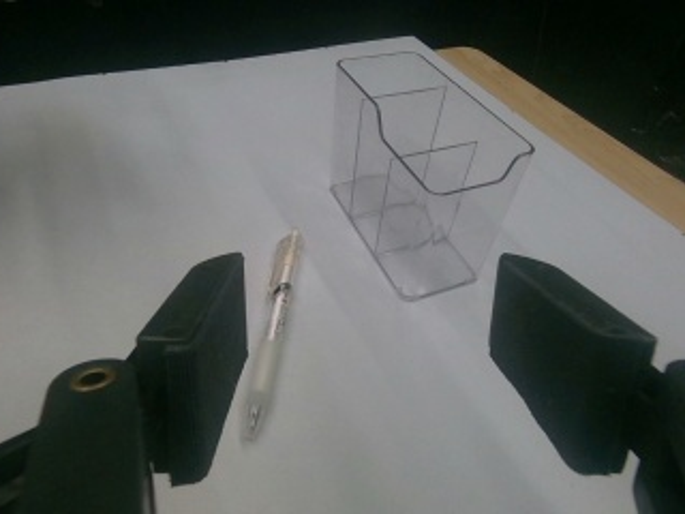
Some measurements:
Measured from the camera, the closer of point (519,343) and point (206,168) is point (519,343).
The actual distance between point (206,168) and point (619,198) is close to 345 mm.
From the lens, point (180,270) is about 298 mm away.
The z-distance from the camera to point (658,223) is 381 mm.
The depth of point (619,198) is 400 mm.
